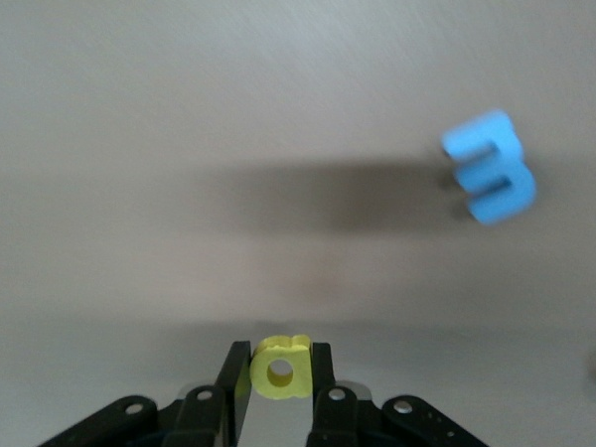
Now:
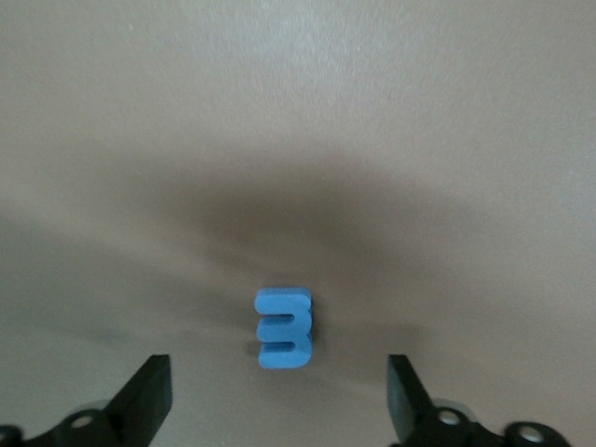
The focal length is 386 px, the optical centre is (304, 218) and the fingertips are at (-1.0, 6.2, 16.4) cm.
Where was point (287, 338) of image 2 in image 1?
[499, 176]
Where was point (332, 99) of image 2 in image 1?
out of view
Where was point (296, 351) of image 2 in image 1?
[516, 188]
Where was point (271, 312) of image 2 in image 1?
[468, 152]
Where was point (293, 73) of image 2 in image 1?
out of view
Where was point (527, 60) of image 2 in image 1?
out of view
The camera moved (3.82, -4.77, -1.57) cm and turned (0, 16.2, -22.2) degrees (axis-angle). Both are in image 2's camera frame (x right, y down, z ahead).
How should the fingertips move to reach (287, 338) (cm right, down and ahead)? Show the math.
Match in image 1: (499, 176)
Lens distortion: small
With the camera's turn undone = (499, 176) rotated by (0, -16.2, 22.2) degrees = (380, 230)
Shift in y = 230 - 338 = -108 px
Pixels from centre = 230 - 218 = 12 px
Depth = (focal length × move down - pixels from centre × move ahead) / shift = (386 × (-4.77) - 12 × (-1.57)) / (-108) = (-1841.22 - (-18.84)) / (-108) = -1822.38 / (-108) = 16.9 cm
Right of the camera = (x - centre x) × depth / focal length = (287 - 304) × 16.9 / 386 = -0.7 cm
Down from the camera = (y - centre y) × depth / focal length = (338 - 218) × 16.9 / 386 = 5.3 cm
From the fingertips = (right, down, depth) - fingertips = (-0.7, 5.3, 16.9) - (-1.0, 6.2, 16.4) = (0.3, -0.9, 0.5) cm
If I closed now, would that point be between the fingertips? maybe
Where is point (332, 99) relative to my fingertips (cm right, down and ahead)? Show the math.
Match in image 1: out of view, so can't triangulate
Depth ≈ 14.9 cm
Right of the camera = (x - centre x) × depth / focal length = (332 - 304) × 14.9 / 386 = 1.1 cm
Down from the camera = (y - centre y) × depth / focal length = (99 - 218) × 14.9 / 386 = -4.6 cm
From the fingertips = (right, down, depth) - fingertips = (1.1, -4.6, 14.9) - (-1.0, 6.2, 16.4) = (2.1, -10.8, -1.5) cm
If I closed now, would that point be between the fingertips? no
